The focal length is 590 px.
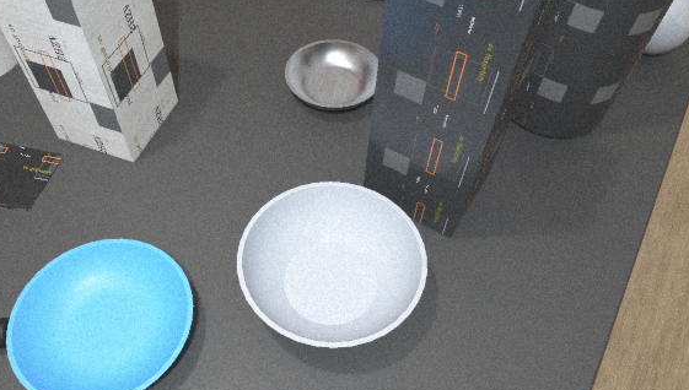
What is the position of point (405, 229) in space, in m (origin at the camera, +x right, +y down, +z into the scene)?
(0.038, 0.022, 0.374)

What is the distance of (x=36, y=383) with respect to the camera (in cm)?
31.6

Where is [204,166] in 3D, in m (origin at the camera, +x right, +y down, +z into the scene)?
(-0.105, -0.021, 0.436)

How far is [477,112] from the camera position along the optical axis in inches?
12.42

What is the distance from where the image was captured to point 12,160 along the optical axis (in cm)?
42.9

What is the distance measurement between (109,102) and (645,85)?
0.422 metres

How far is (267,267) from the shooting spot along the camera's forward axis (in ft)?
1.225

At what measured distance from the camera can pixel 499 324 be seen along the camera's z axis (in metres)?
0.373

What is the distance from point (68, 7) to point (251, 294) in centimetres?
19.2

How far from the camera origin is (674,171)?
5.139 ft

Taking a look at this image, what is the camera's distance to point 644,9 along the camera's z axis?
0.368 m

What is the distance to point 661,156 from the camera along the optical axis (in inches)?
18.15

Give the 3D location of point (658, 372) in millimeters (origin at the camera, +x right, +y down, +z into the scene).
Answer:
(644, 365, 1245)

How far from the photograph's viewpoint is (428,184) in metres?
0.379
